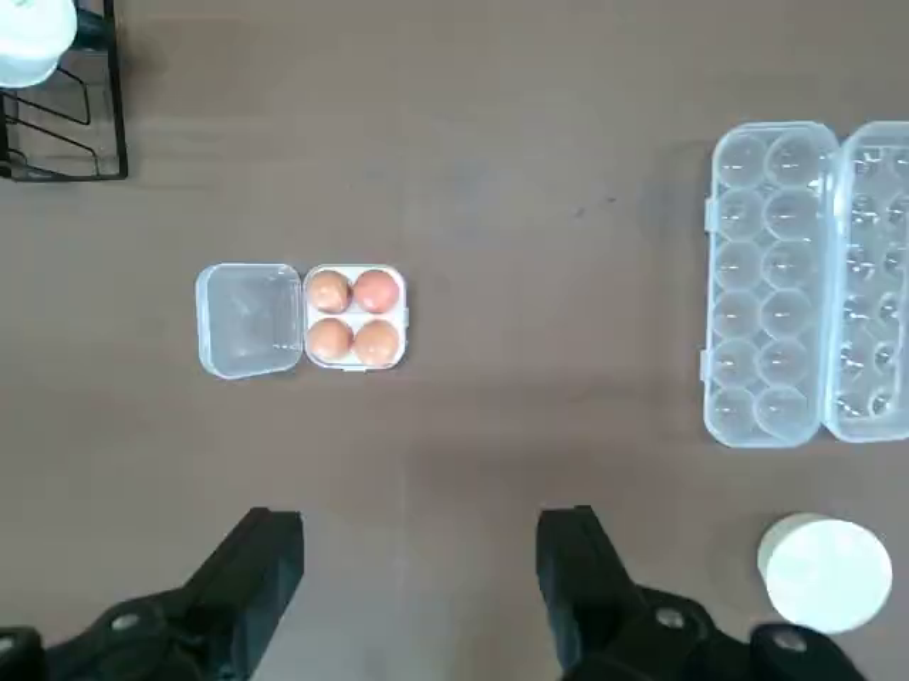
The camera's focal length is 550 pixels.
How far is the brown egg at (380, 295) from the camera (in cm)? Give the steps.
Real size ≈ 4.2 cm
Opposite edges: (361, 276), (392, 307)
Size in pixels = sqrt((392 - 361)^2 + (307 - 276)^2) = 44 px
Depth = focal length * real size / size in pixels = 550 * 4.2 / 44 = 52.5 cm
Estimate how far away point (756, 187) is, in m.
0.513
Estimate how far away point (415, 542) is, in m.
0.604
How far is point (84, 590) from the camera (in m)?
0.635
